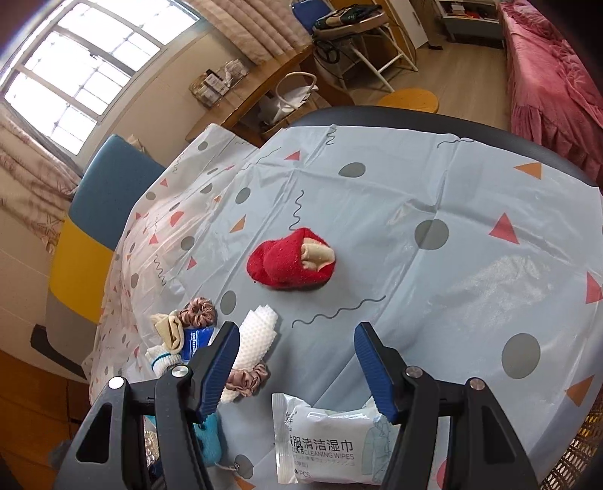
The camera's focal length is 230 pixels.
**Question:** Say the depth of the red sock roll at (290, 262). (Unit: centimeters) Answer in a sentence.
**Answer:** The red sock roll at (290, 262) sits 19.4 cm from the camera.

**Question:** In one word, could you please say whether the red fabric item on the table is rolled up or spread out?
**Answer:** Rolled

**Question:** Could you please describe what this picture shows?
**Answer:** A robot gripper with blue pads is over a table with a patterned cover, which holds a red rolled fabric item, a pack of wipes and a cluster of small fabric items, with a window, a desk and a bed in the room behind.

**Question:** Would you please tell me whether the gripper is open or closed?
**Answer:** The gripper is open.

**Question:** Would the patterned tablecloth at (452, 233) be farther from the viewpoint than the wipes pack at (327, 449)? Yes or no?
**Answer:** yes

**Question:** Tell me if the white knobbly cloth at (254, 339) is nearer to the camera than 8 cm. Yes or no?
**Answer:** no

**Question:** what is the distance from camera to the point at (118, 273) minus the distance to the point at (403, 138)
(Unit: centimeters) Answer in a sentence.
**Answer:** The offset in depth of the point at (118, 273) relative to the point at (403, 138) is 41.8 cm.

